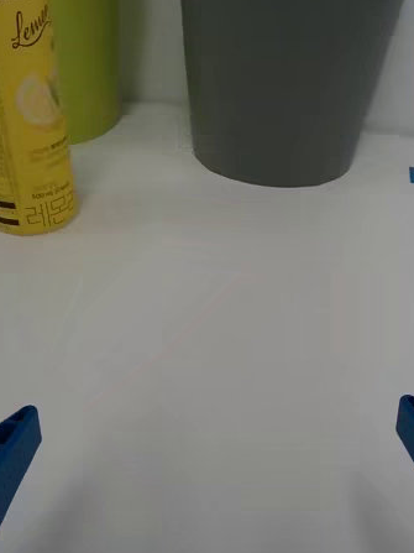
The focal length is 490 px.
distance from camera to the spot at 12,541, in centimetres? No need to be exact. 18 cm
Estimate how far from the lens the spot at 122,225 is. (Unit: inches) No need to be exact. 14 in
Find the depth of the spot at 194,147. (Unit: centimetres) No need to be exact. 46 cm
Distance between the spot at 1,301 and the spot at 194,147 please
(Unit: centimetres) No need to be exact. 25 cm
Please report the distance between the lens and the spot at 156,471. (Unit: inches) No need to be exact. 8 in
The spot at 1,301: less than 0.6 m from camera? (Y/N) Y
